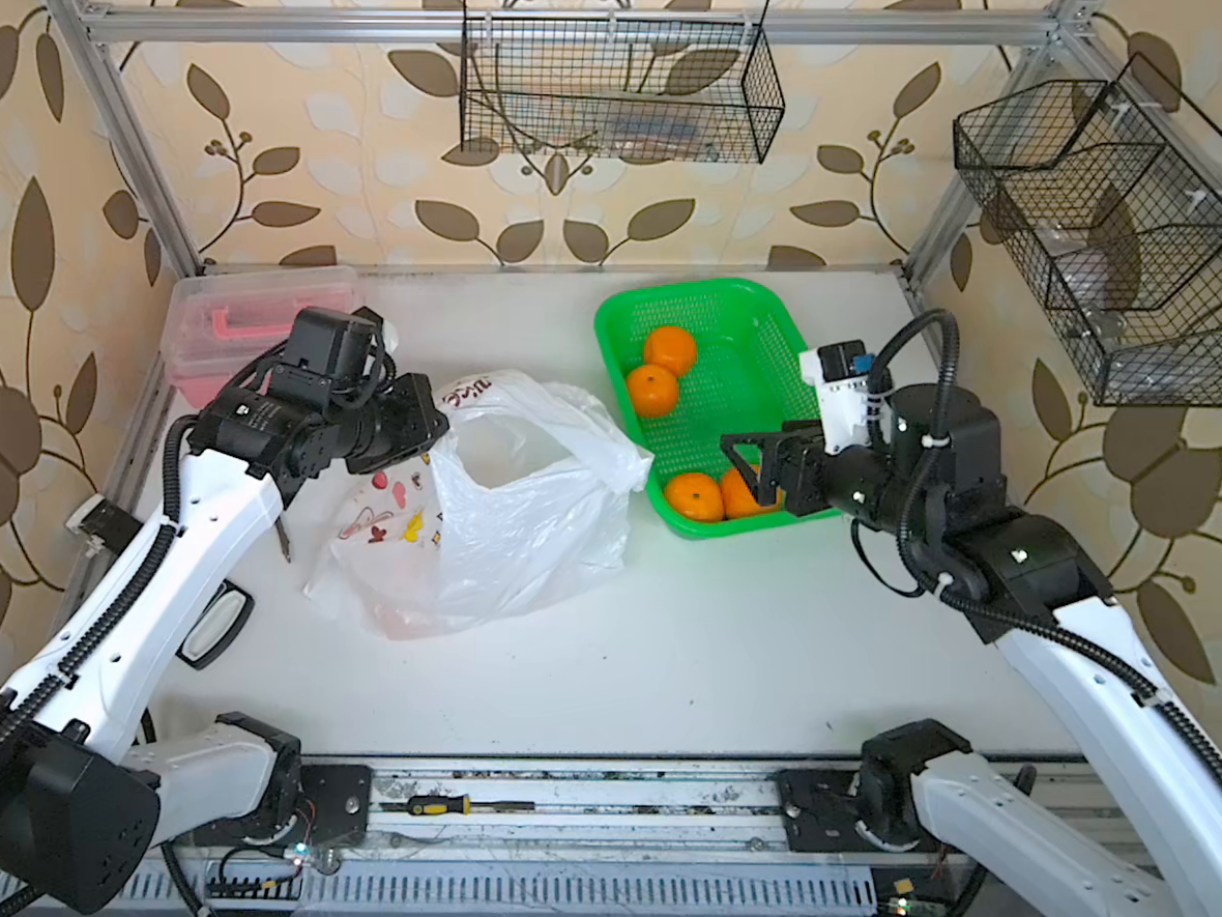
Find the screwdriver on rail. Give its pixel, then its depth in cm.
(425, 805), 74.4 cm
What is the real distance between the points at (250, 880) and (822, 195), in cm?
110.9
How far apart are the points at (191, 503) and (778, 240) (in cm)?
101.0
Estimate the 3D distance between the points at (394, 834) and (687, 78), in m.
0.919
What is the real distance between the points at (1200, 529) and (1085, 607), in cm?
43.3
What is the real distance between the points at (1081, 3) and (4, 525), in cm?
136.6
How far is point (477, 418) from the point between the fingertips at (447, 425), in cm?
3.4
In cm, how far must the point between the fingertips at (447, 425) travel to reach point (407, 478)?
10.4
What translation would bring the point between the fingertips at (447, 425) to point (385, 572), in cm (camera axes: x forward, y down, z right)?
4.3, 16.2, -7.0
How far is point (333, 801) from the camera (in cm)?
74.7
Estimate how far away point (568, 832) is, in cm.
73.6
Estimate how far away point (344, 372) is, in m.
0.599
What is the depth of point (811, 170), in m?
1.126
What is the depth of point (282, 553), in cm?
92.2
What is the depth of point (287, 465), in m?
0.524
